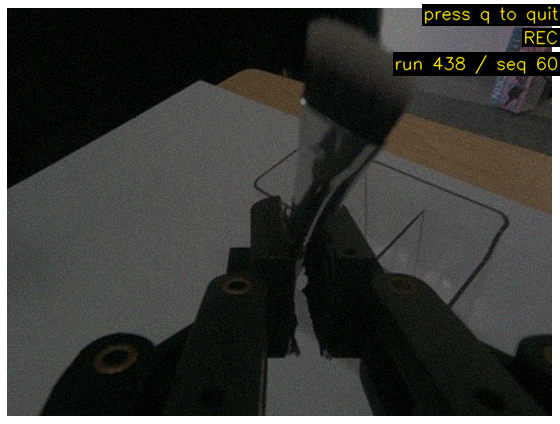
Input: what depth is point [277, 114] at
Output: 18.9 inches.
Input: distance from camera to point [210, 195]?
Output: 15.3 inches.
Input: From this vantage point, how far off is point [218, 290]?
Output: 2.8 inches.
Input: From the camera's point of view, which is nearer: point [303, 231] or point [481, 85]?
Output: Point [303, 231].
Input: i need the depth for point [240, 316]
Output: 2.5 inches.
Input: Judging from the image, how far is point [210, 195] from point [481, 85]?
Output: 64.8 inches.
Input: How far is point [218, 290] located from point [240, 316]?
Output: 0.4 inches.
